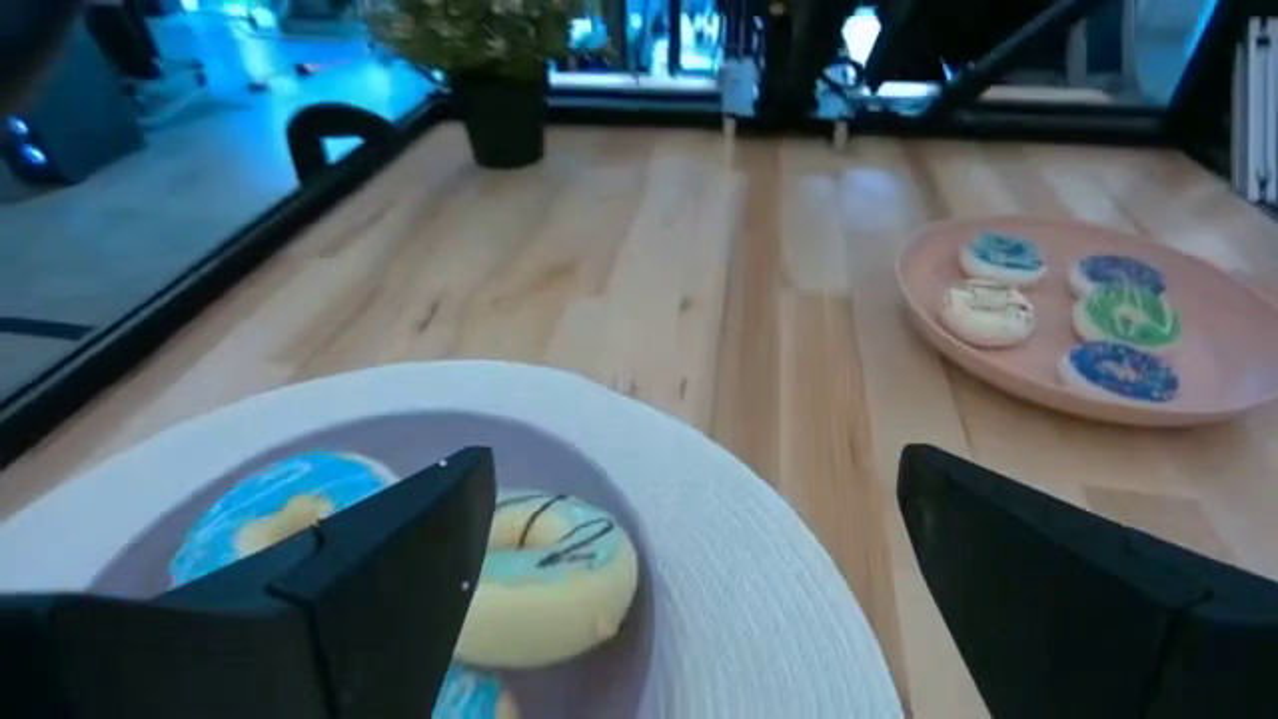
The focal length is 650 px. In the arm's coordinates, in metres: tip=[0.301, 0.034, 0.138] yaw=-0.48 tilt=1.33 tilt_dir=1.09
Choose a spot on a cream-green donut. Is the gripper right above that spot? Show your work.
Cream-green donut: pixel (552, 598)
Spot straight below the gripper: below the picture
Error right in the picture ≈ -0.038 m
Error up in the picture ≈ 0.034 m
Picture right, in the arm's axes = (cos(yaw), sin(yaw)) = (cos(-0.48), sin(-0.48)) = (0.887, -0.462)
Picture up, in the arm's axes = (-sin(yaw), cos(yaw)) = (0.462, 0.887)
Move = error right × picture right + error up × picture up = -0.038 × (0.887, -0.462) + 0.034 × (0.462, 0.887) = (-0.018, 0.048) m
Target = tip + move = (0.301, 0.034) + (-0.018, 0.048) = (0.283, 0.082) m
Length of the move = √((-0.018)² + 0.048²) = 0.051 m
Lined up (within 0.02 m)? 0.051 ≥ 0.02, so no
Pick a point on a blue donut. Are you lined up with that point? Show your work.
Blue donut: pixel (334, 478)
Spot straight below the gripper: below the picture
Error right in the picture ≈ -0.127 m
Error up in the picture ≈ 0.094 m
Picture right, in the arm's axes = (cos(yaw), sin(yaw)) = (cos(-0.48), sin(-0.48)) = (0.887, -0.462)
Picture up, in the arm's axes = (-sin(yaw), cos(yaw)) = (0.462, 0.887)
Move = error right × picture right + error up × picture up = -0.127 × (0.887, -0.462) + 0.094 × (0.462, 0.887) = (-0.069, 0.142) m
Target = tip + move = (0.301, 0.034) + (-0.069, 0.142) = (0.232, 0.176) m
Length of the move = √((-0.069)² + 0.142²) = 0.158 m
Lined up (within 0.02 m)? 0.158 ≥ 0.02, so no
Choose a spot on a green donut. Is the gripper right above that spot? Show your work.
Green donut: pixel (1125, 312)
Spot straight below the gripper: below the picture
Error right in the picture ≈ 0.244 m
Error up in the picture ≈ 0.218 m
Picture right, in the arm's axes = (cos(yaw), sin(yaw)) = (cos(-0.48), sin(-0.48)) = (0.887, -0.462)
Picture up, in the arm's axes = (-sin(yaw), cos(yaw)) = (0.462, 0.887)
Move = error right × picture right + error up × picture up = 0.244 × (0.887, -0.462) + 0.218 × (0.462, 0.887) = (0.317, 0.081) m
Target = tip + move = (0.301, 0.034) + (0.317, 0.081) = (0.618, 0.115) m
Length of the move = √(0.317² + 0.081²) = 0.327 m
Lined up (within 0.02 m)? 0.327 ≥ 0.02, so no
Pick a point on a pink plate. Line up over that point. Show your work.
Pink plate: pixel (1223, 358)
Spot straight below the gripper: below the picture
Error right in the picture ≈ 0.285 m
Error up in the picture ≈ 0.195 m
Picture right, in the arm's axes = (cos(yaw), sin(yaw)) = (cos(-0.48), sin(-0.48)) = (0.887, -0.462)
Picture up, in the arm's axes = (-sin(yaw), cos(yaw)) = (0.462, 0.887)
Move = error right × picture right + error up × picture up = 0.285 × (0.887, -0.462) + 0.195 × (0.462, 0.887) = (0.343, 0.041) m
Target = tip + move = (0.301, 0.034) + (0.343, 0.041) = (0.644, 0.075) m
Length of the move = √(0.343² + 0.041²) = 0.345 m
Lined up before the move (within 0.02 m)? 0.345 ≥ 0.02, so no
